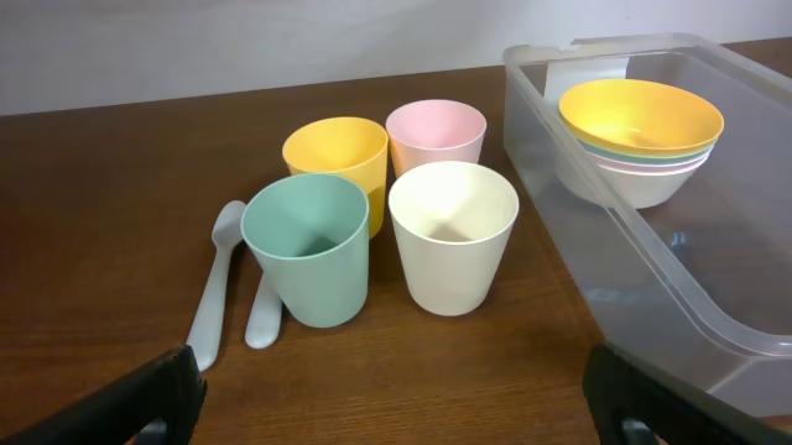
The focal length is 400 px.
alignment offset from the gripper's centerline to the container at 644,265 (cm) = right: 12, down: 3
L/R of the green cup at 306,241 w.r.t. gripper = left
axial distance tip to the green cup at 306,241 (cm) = 19
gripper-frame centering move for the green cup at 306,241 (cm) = left: 7, down: 7
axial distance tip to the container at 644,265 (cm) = 10
